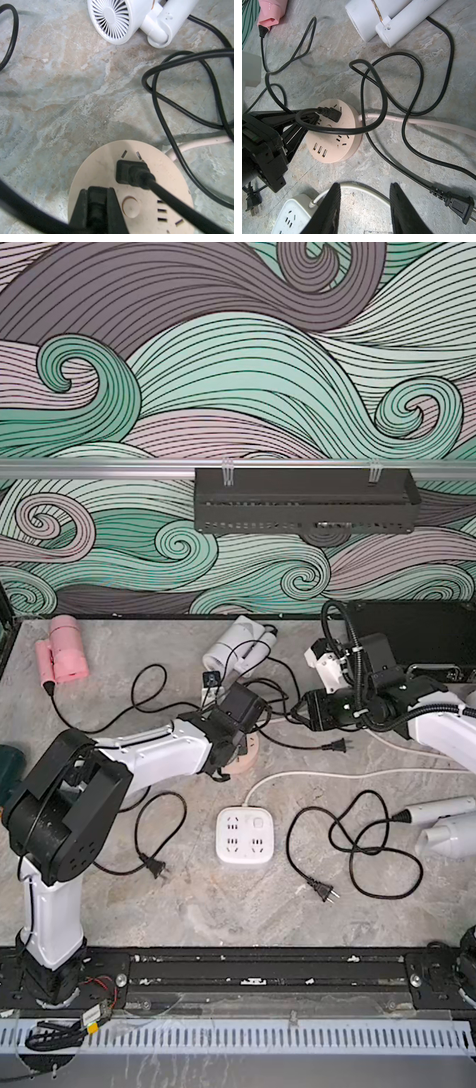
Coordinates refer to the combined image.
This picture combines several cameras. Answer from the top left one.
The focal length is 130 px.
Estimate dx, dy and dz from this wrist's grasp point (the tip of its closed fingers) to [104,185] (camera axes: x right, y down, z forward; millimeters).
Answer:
(4, 3, 20)

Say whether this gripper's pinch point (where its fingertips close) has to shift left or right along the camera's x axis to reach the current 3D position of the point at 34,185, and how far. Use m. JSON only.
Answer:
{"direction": "left", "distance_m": 0.074}

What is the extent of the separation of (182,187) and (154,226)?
3.9 cm

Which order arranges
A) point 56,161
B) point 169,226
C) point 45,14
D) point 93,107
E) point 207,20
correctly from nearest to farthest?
1. point 169,226
2. point 56,161
3. point 93,107
4. point 45,14
5. point 207,20

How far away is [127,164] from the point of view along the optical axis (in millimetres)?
109

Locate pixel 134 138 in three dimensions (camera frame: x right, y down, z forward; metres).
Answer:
(0.018, 0.024, 0.155)

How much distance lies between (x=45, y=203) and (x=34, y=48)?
17.9 centimetres

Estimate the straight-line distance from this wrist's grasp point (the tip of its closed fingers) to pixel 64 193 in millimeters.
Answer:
60

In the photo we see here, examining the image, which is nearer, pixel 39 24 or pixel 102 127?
pixel 102 127

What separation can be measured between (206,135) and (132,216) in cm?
12.1

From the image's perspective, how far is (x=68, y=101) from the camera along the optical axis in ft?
0.505

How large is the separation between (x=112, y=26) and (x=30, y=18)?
0.403 feet

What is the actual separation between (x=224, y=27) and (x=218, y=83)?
0.273ft

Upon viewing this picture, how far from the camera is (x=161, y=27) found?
15.9 centimetres

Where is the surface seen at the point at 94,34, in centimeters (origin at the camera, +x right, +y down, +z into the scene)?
(-3.2, -10.7, 18.1)

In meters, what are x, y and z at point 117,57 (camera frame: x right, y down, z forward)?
(-0.001, -0.073, 0.177)

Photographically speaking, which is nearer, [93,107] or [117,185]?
[117,185]

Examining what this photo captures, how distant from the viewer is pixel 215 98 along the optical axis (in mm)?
183

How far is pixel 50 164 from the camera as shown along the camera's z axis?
0.441 ft

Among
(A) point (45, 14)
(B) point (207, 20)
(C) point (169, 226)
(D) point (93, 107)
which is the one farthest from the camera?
(B) point (207, 20)

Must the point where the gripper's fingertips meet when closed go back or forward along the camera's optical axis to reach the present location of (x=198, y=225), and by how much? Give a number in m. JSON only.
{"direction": "back", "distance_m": 0.035}

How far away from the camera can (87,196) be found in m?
0.079

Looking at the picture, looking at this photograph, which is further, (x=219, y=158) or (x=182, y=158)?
(x=219, y=158)

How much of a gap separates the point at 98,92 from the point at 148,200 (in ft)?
0.380

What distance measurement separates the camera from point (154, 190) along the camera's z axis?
0.250ft

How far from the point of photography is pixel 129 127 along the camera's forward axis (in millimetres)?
158

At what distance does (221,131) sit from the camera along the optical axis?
0.173 m
